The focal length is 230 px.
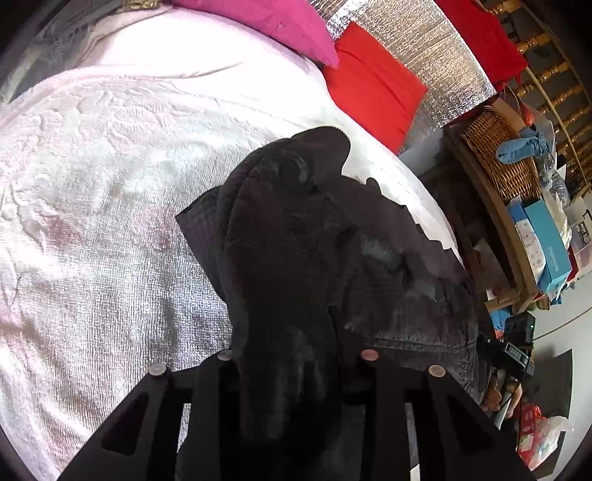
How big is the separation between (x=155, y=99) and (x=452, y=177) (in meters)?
1.273

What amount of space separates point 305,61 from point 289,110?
0.506 feet

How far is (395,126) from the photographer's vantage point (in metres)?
0.623

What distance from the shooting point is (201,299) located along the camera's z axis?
0.423 feet

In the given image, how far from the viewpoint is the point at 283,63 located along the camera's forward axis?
28.5cm

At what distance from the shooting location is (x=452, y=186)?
948 mm

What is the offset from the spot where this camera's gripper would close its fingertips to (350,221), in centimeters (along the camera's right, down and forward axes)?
(5.2, -6.5, 7.5)

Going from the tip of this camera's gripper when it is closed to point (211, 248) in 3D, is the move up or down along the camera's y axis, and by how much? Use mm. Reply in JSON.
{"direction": "up", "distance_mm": 38}

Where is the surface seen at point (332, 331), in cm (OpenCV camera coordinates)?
(1.6, 3.3, 9.0)

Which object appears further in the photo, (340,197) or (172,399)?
(340,197)

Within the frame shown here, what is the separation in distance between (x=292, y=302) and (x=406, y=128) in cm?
83.8

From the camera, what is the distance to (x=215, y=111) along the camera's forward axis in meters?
0.219

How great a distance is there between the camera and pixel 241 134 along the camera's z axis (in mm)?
223

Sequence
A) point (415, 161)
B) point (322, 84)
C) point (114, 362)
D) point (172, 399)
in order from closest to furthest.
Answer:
point (172, 399), point (114, 362), point (322, 84), point (415, 161)

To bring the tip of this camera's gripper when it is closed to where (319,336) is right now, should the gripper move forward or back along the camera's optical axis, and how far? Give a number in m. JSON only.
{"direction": "back", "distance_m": 0.045}

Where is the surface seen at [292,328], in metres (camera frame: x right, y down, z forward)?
(-0.001, 0.029, 0.084)

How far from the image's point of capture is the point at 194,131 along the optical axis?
0.183 m

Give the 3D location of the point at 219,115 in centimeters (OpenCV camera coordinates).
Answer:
(-8.7, -15.9, 21.8)

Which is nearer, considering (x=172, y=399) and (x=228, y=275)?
(x=172, y=399)

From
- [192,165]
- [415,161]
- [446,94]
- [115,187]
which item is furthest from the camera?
[415,161]

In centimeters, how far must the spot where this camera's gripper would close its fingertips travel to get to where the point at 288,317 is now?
4.4

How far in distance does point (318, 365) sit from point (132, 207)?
14.5 cm

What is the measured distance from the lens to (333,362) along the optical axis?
7.9 cm

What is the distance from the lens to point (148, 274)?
113 millimetres

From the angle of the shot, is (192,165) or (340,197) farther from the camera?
(340,197)

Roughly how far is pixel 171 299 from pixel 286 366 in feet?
0.272

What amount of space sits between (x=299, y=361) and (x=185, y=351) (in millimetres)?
74
